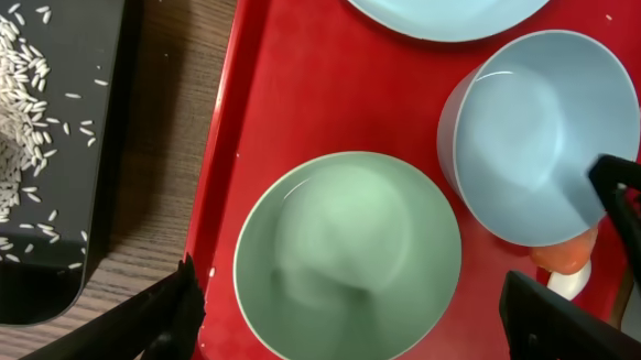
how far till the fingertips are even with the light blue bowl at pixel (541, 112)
about 16.4 centimetres
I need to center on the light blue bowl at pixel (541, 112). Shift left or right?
right
